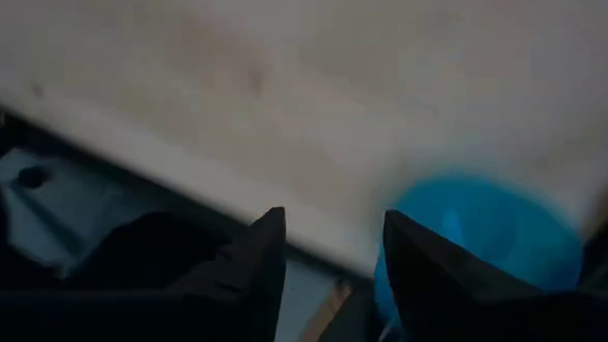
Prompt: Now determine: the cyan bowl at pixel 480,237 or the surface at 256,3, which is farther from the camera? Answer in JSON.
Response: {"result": "cyan bowl at pixel 480,237"}

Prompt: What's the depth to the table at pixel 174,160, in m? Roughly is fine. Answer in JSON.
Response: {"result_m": 0.23}

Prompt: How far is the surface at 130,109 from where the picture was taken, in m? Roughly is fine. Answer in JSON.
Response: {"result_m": 0.22}

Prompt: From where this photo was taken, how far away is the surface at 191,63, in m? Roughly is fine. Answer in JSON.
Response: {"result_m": 0.21}

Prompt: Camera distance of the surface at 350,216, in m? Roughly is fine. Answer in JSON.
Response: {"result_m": 0.24}

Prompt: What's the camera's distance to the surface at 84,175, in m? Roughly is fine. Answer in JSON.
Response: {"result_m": 0.24}

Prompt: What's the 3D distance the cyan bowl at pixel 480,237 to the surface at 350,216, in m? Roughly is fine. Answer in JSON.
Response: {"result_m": 0.09}

